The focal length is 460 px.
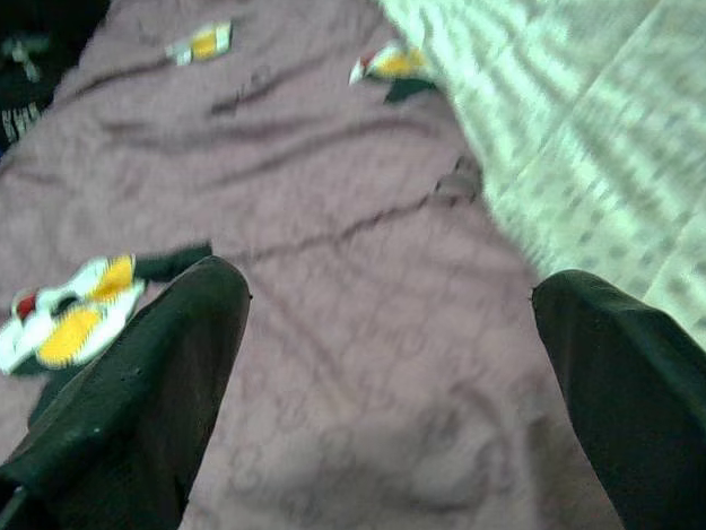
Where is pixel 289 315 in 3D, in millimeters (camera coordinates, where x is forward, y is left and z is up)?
(210, 29, -23)

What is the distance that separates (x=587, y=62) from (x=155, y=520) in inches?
14.51

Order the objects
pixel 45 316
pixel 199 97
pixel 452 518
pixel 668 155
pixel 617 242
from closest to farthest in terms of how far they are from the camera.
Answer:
pixel 452 518
pixel 617 242
pixel 668 155
pixel 45 316
pixel 199 97

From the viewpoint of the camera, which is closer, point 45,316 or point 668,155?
point 668,155

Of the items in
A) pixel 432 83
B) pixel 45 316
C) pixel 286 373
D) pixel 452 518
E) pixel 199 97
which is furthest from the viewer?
pixel 199 97

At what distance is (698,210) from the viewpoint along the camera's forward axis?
21.5cm

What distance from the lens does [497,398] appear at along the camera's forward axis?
18.3 cm

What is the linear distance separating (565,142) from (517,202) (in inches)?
2.23

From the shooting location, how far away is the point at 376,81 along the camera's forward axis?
34.2 cm

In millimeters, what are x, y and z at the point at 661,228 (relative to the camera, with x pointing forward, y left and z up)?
(214, -145, 17)

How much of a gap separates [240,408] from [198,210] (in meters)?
0.152

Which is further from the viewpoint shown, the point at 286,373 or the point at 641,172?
the point at 641,172

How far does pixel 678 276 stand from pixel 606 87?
0.526 feet

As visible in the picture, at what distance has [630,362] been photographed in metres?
0.069

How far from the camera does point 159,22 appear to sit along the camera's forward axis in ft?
2.191

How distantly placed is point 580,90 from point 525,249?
0.477 feet

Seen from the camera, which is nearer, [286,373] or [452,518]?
[452,518]

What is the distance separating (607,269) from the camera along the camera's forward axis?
0.209 metres

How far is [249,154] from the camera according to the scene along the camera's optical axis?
32.6 cm

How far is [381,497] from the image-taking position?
172 millimetres

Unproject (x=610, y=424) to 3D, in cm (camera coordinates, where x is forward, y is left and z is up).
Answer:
(7.6, -4.2, -2.6)

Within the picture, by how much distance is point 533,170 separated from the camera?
26.7 centimetres

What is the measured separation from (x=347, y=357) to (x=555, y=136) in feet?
0.634
